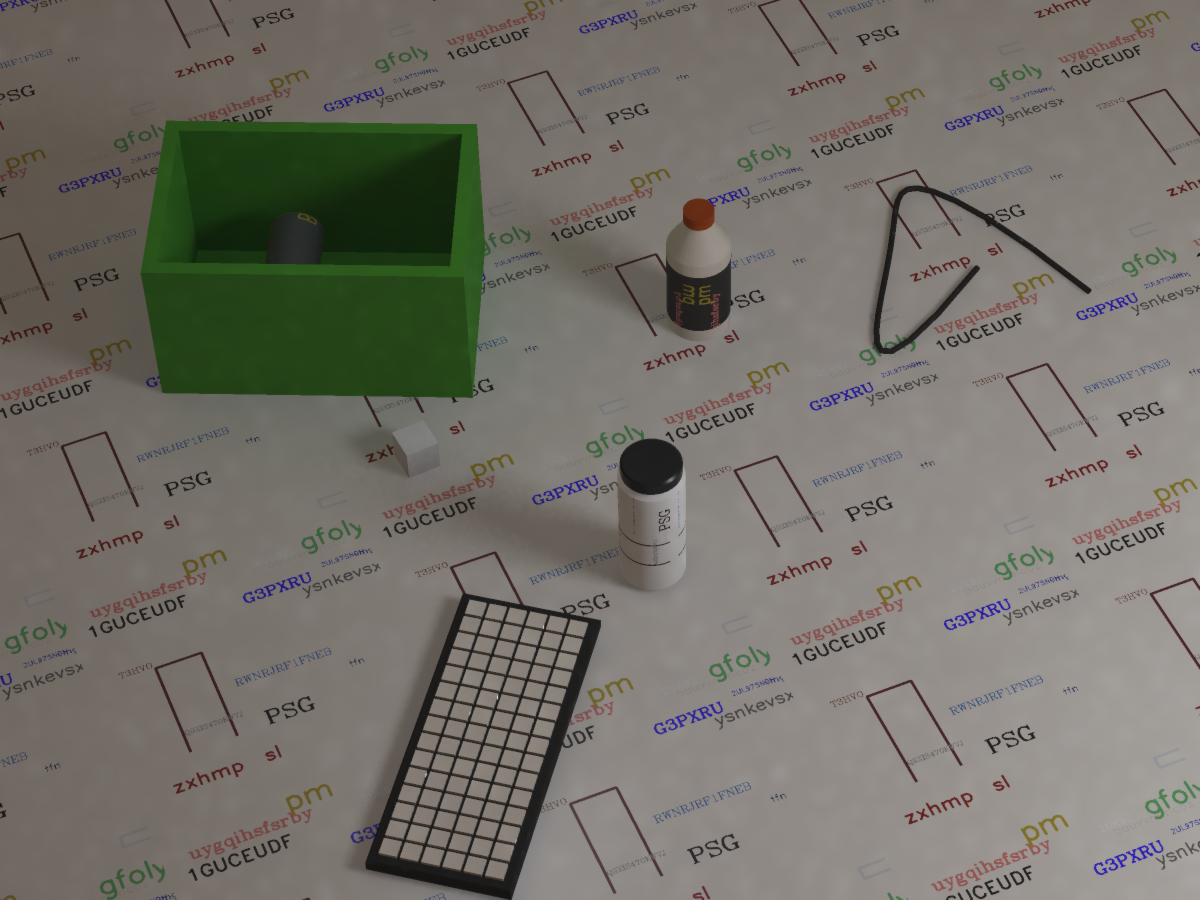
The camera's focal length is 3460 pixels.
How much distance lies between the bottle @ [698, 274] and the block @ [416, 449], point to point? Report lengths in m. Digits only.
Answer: 0.3
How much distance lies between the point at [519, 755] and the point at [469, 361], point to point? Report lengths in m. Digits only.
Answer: 0.4
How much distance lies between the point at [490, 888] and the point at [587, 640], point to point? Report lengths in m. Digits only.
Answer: 0.3
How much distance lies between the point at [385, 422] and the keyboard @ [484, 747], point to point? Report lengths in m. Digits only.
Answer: 0.4
